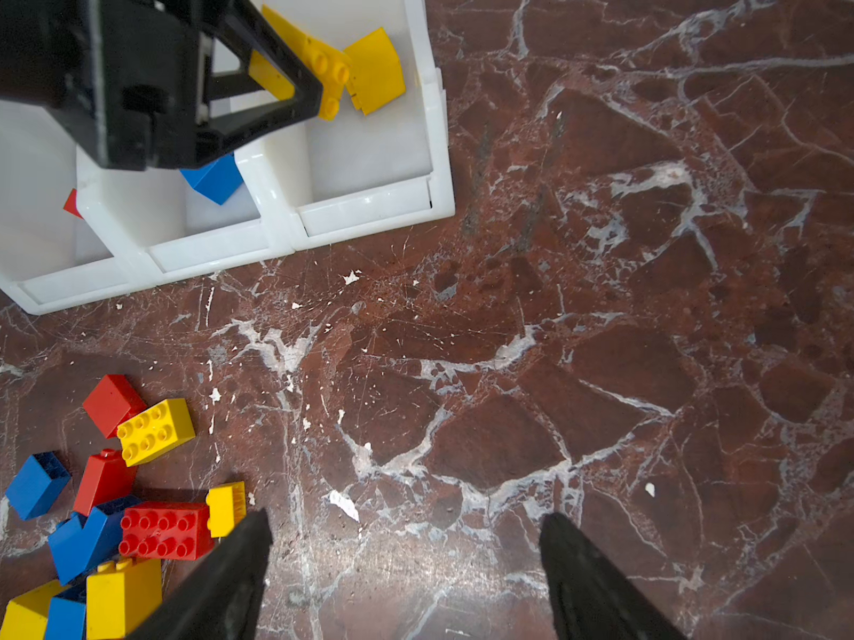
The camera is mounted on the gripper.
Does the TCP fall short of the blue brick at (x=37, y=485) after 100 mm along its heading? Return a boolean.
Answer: true
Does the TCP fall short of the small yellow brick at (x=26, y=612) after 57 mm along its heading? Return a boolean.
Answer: true
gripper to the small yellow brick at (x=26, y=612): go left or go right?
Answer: Hmm, left.
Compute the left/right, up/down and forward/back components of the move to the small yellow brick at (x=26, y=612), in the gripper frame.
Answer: Move the gripper 274 mm to the left, 211 mm down and 88 mm forward.
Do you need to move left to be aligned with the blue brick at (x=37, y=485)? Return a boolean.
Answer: true
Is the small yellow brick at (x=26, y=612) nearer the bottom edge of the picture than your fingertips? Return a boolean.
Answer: True.
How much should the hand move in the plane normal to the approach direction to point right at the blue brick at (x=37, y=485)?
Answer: In the end effector's frame, pointing the fingers straight at the blue brick at (x=37, y=485) calls for a shift of 298 mm to the left and 160 mm down.
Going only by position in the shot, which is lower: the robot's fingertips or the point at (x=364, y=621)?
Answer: In the shot, the point at (x=364, y=621) appears lower than the robot's fingertips.
